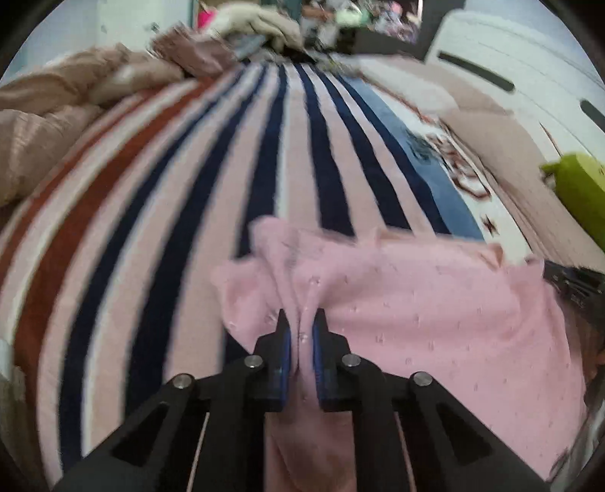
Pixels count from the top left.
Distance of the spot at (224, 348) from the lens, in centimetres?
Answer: 13.2 centimetres
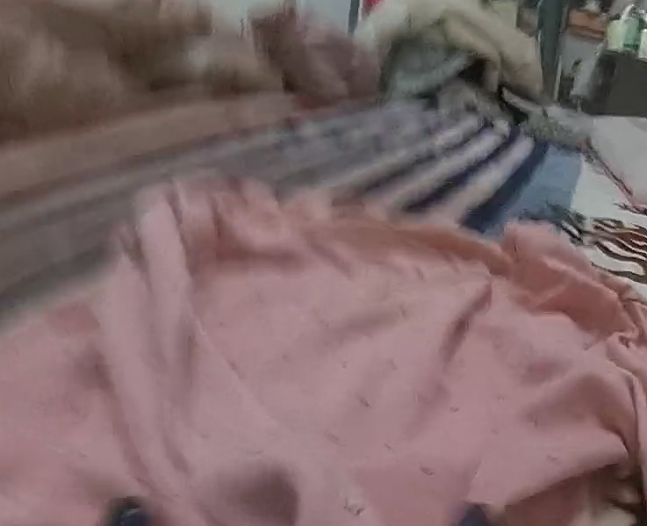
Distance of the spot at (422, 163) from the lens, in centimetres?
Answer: 72.6 centimetres
